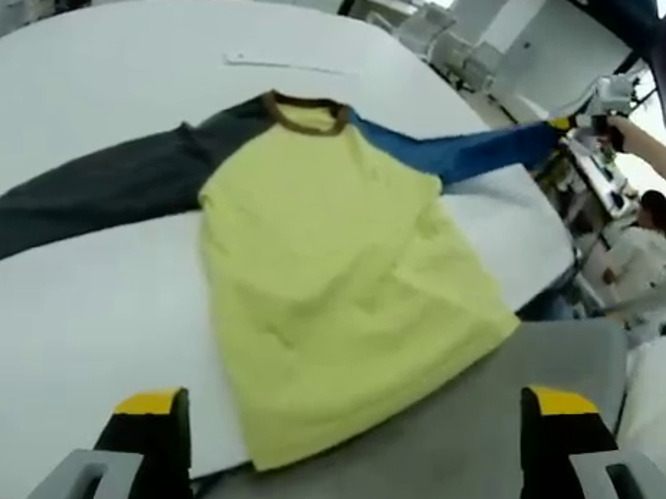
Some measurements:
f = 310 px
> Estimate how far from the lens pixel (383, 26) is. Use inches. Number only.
72.6
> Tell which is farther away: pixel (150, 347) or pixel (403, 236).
pixel (403, 236)
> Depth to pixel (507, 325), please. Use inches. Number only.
13.3
